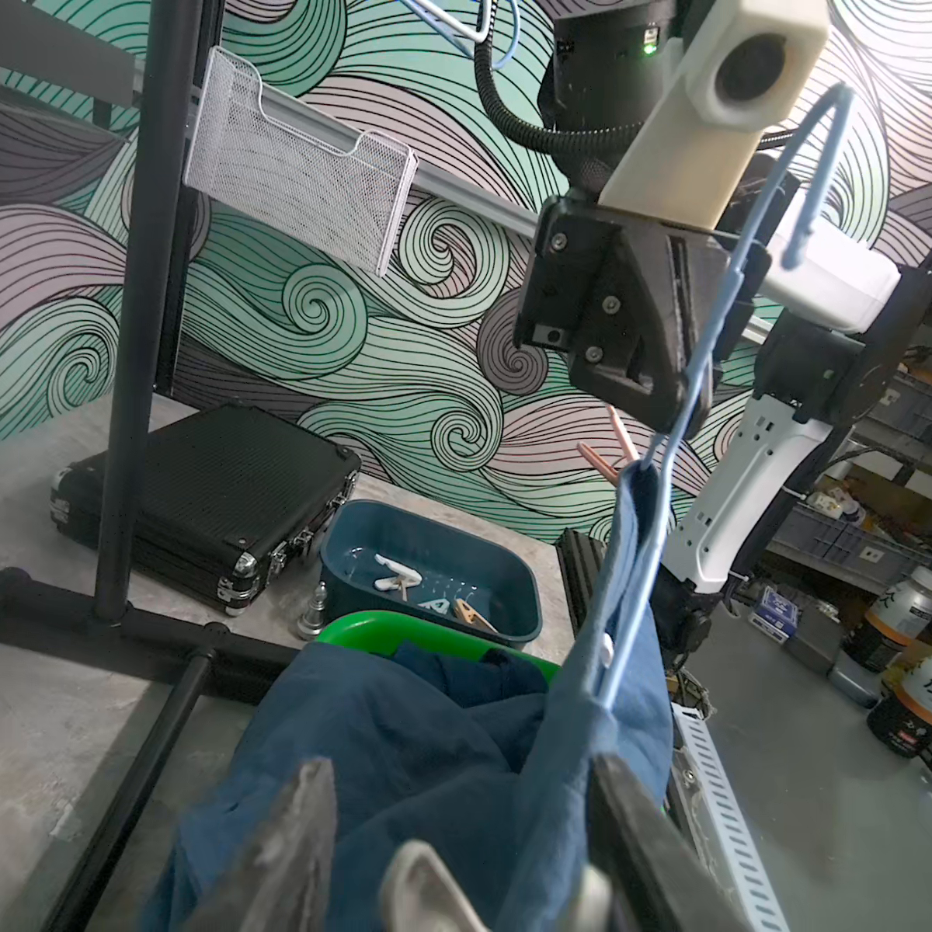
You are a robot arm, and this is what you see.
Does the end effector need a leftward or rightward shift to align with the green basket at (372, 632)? I'd say left.
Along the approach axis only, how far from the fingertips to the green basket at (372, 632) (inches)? 10.3 in ahead.
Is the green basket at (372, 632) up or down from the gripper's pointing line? It's down.
